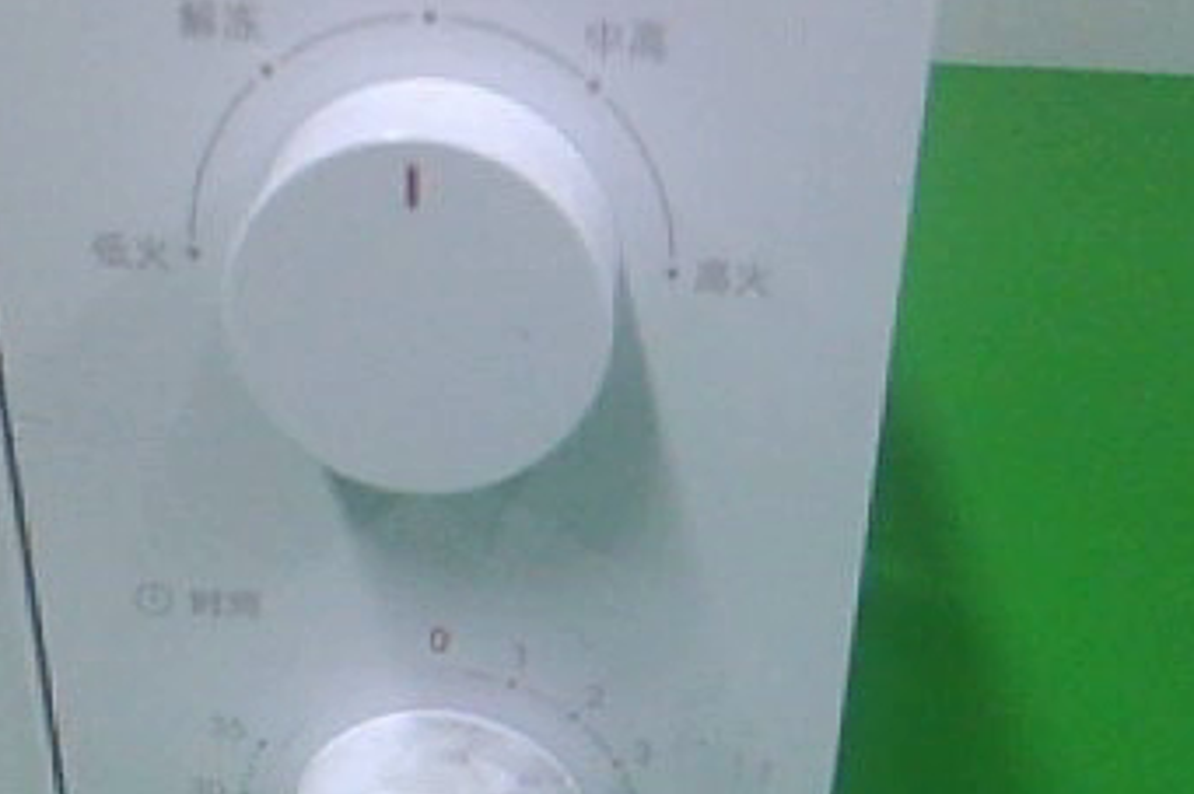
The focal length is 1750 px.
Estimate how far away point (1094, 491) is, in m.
0.53
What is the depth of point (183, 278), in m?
0.18
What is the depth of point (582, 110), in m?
0.17
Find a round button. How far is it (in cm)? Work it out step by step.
Pixel: (425, 250)
Endpoints: (340, 469), (521, 106)
Apparent size = sqrt((521 - 340)^2 + (469 - 106)^2) = 406 px
True size ≈ 3.8 cm
Distance from the camera = focal length * true size / apparent size = 1750 * 3.8 / 406 = 16.4 cm
